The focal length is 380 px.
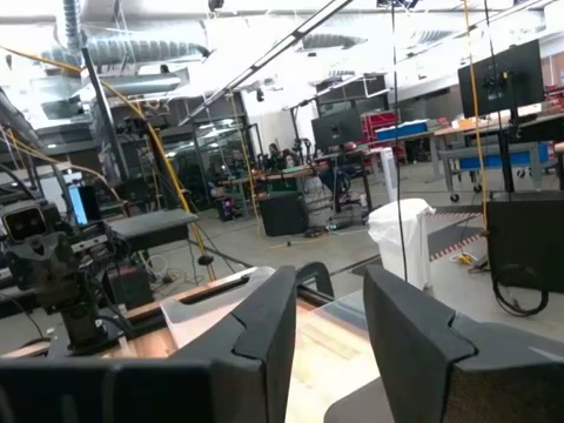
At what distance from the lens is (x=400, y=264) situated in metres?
2.295

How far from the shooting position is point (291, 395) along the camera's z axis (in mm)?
442

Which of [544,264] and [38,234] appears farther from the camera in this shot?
[544,264]

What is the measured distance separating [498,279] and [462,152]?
244.3 centimetres

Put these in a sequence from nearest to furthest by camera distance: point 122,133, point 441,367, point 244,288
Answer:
1. point 441,367
2. point 244,288
3. point 122,133

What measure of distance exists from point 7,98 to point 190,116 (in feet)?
6.455

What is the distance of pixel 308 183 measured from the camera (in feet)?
16.108

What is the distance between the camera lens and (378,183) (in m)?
4.983

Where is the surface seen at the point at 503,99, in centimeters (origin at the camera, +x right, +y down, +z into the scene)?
(149.6, -75.8, 250.2)

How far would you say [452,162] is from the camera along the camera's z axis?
15.382 feet

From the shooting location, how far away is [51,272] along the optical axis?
517 millimetres

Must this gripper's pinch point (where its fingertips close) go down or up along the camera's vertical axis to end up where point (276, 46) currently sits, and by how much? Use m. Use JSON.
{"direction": "up", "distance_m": 1.926}

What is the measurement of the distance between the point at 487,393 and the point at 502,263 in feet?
8.116

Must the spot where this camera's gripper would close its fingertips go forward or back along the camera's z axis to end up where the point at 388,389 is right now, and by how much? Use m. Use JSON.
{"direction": "back", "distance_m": 0.022}

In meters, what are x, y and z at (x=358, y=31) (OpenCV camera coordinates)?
(1.004, -2.345, 4.921)

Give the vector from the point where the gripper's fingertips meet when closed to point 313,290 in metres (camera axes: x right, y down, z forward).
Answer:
(0.043, 0.130, 0.609)

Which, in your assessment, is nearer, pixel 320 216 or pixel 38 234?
pixel 38 234

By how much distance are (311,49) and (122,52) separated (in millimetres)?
2303

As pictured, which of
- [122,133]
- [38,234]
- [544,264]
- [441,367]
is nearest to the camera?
[441,367]

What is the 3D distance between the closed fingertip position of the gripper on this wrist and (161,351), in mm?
603

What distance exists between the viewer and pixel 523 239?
6.749 ft

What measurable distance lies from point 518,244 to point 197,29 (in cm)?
381.9

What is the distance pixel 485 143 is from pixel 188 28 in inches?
129.39

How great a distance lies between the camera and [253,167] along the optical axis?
5239mm

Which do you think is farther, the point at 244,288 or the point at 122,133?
the point at 122,133

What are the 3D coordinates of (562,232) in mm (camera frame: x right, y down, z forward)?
(1472, 108, 1927)

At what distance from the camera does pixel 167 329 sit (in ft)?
2.360
